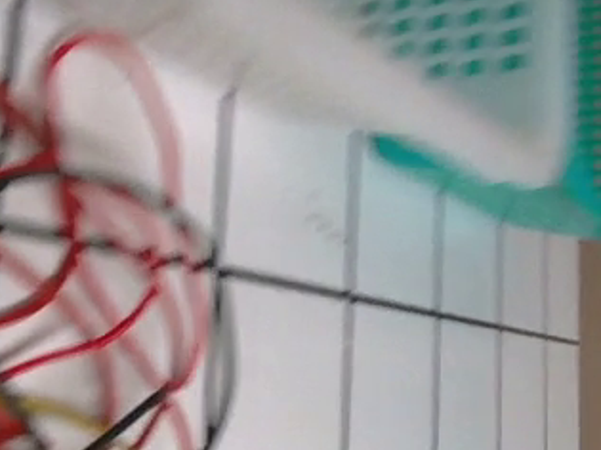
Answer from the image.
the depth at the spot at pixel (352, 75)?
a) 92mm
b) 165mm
b
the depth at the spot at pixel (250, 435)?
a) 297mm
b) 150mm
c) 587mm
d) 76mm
a
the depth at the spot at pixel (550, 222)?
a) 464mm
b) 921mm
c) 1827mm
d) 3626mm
a
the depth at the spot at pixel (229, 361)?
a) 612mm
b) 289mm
b
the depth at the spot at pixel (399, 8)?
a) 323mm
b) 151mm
a
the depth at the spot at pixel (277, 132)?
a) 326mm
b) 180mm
a
